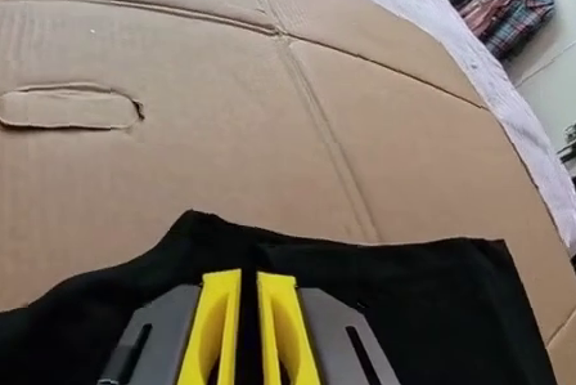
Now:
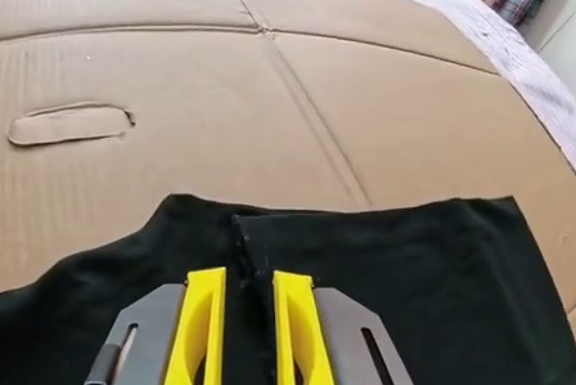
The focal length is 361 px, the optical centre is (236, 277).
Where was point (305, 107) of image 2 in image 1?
[319, 122]
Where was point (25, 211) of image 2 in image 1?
[10, 208]
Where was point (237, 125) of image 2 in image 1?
[252, 133]
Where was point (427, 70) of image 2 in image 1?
[427, 97]
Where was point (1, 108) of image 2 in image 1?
out of view
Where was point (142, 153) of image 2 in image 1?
[151, 154]
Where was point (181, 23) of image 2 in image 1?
[196, 11]
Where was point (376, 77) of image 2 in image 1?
[383, 99]
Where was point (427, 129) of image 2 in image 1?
[428, 158]
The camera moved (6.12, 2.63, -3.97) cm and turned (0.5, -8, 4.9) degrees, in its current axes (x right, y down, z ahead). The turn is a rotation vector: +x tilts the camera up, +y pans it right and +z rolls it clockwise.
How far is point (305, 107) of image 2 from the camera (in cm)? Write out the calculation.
Match in image 1: (319, 122)
Lens distortion: too large to triangulate
Depth ≈ 49.8 cm
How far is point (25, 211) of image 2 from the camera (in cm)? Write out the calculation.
Match in image 1: (10, 208)
Lens distortion: too large to triangulate
Depth ≈ 32.8 cm
